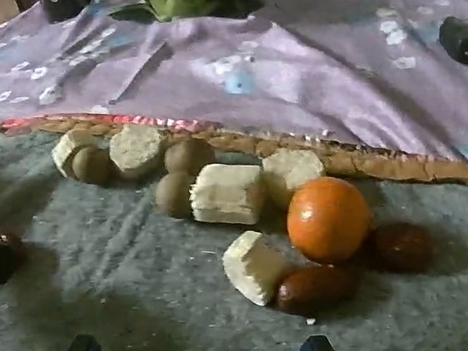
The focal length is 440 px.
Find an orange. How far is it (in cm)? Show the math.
Location: (330, 219)
Edges: (329, 177), (329, 262)
Size in pixels = 262 - 177 = 85 px
True size: about 3.4 cm
Distance from the camera = focal length * true size / size in pixels = 440 * 3.4 / 85 = 17.6 cm
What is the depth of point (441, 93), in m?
0.252
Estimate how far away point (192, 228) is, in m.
0.210
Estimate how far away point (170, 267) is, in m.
0.198
